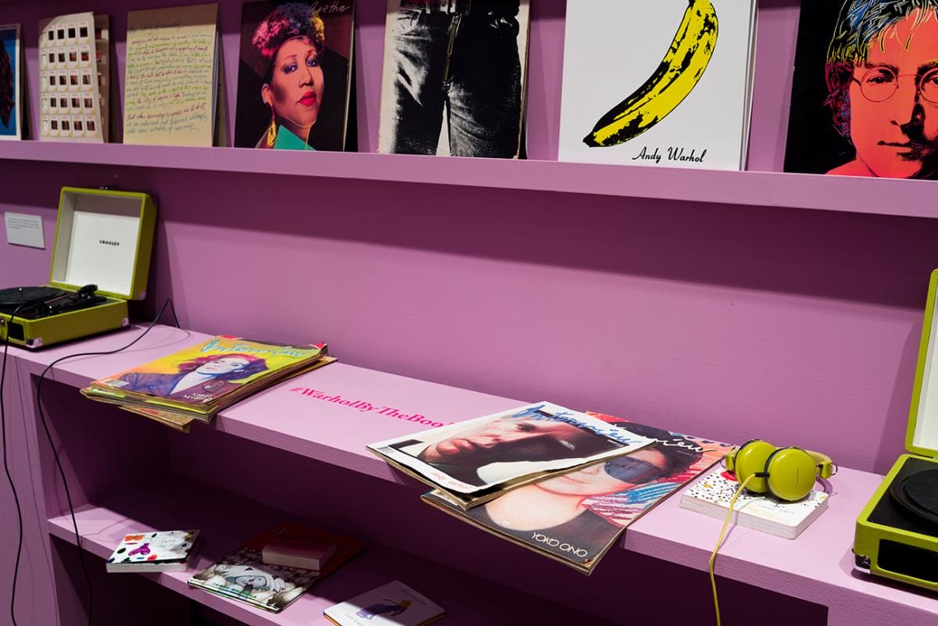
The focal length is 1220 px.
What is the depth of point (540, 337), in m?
2.244
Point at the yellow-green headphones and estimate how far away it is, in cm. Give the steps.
Pixel: (778, 469)
Edge pixels: (726, 463), (835, 473)
Size in pixels = sqrt((835 - 726)**2 + (473 - 463)**2) = 109 px
Physical size ~ 16.0 cm
Depth = focal length * physical size / size in pixels = 1220 * 16.0 / 109 = 179.1 cm
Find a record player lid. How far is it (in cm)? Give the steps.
Pixel: (104, 241)
Edge pixels: (98, 189), (109, 295)
Size in pixels = sqrt((109 - 98)**2 + (295 - 189)**2) = 107 px
Physical size ~ 24.9 cm
Depth = focal length * physical size / size in pixels = 1220 * 24.9 / 107 = 283.9 cm
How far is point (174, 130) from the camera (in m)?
2.631
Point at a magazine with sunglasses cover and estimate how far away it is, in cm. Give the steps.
Pixel: (591, 498)
Edge pixels: (475, 526), (732, 447)
Size in pixels = sqrt((732 - 475)**2 + (526 - 447)**2) = 269 px
Physical size ~ 39.8 cm
Depth = focal length * physical size / size in pixels = 1220 * 39.8 / 269 = 180.5 cm
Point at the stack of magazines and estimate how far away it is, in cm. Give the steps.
Pixel: (550, 475)
Edge pixels: (370, 450), (719, 458)
Size in pixels = sqrt((719 - 370)**2 + (458 - 450)**2) = 349 px
Physical size ~ 54.0 cm
Depth = focal length * physical size / size in pixels = 1220 * 54.0 / 349 = 188.8 cm
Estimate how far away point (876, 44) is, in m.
1.838
